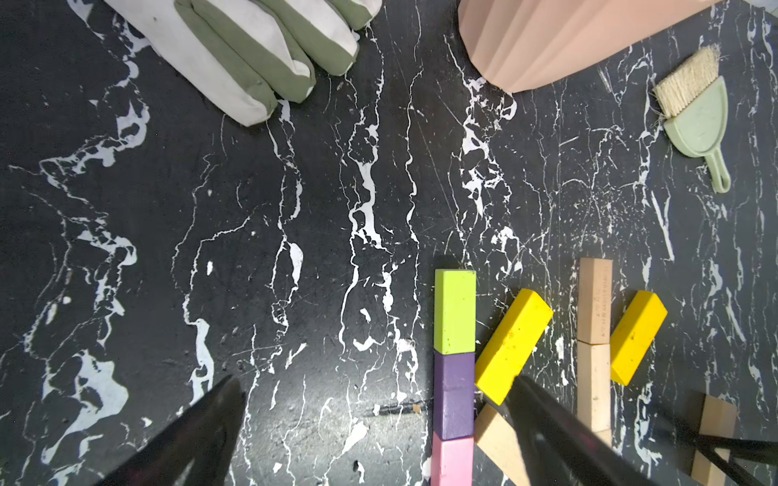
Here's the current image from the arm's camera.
What forward distance along the tool axis separates the fingertips from the yellow block at (x=509, y=348)? 10.1 cm
What side-to-side motion aligns the claw with the yellow block at (x=509, y=348)? 10.7 cm to the right
lateral delta fingertips to the green block at (x=455, y=282) 5.8 cm to the right
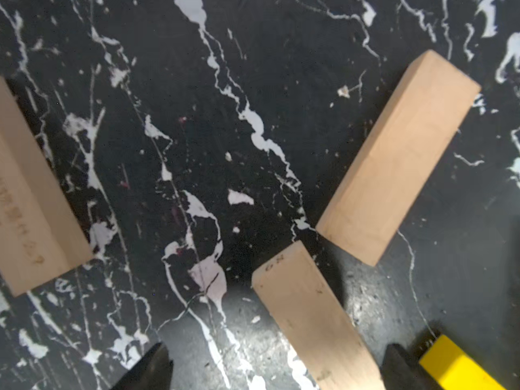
What forward distance along the tool axis separates the fingertips from the yellow block at (x=460, y=375)? 0.7 cm
What side-to-side motion aligns the claw with the yellow block at (x=460, y=375)? 7.2 cm to the right
